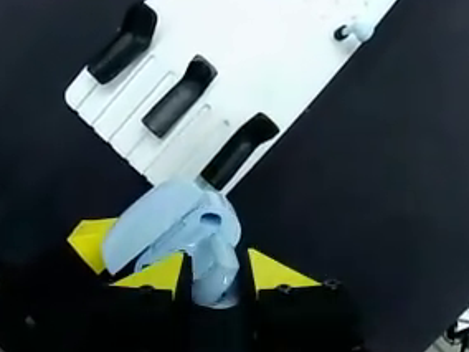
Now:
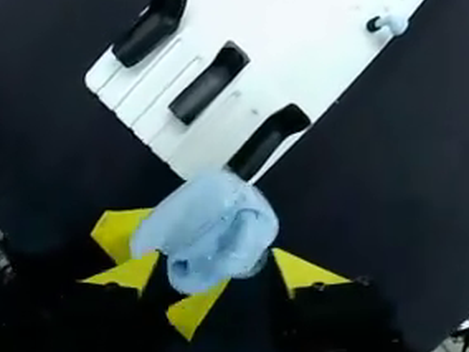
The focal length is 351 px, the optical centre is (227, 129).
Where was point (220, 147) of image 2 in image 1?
[194, 158]
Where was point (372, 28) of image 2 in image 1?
[339, 37]
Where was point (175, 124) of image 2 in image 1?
[150, 138]
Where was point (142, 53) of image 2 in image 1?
[116, 70]
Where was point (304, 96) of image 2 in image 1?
[272, 106]
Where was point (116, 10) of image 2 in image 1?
[91, 32]
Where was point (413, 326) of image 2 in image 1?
[398, 329]
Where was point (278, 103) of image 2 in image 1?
[247, 113]
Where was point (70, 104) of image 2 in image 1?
[50, 121]
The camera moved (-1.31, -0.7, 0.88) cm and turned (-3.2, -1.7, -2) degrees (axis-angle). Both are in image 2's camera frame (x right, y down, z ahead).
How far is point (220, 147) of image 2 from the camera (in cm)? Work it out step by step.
Match in image 1: (194, 158)
Lens distortion: small
Without the rotation = (194, 158) rotated by (3.2, 1.7, 2) degrees = (204, 137)
Shift in x = 204 - 220 = -16 px
Pixels from centre = 204 - 227 = -23 px
Depth = (focal length * move right - pixels from centre * move ahead) / shift = (351 * (-1.31) - (-23) * 0.88) / (-16) = (-459.81 - (-20.24)) / (-16) = -439.57 / (-16) = 27.5 cm
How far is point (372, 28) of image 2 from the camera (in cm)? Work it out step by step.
Match in image 1: (339, 37)
Lens distortion: too large to triangulate
Depth by eye: about 25.7 cm
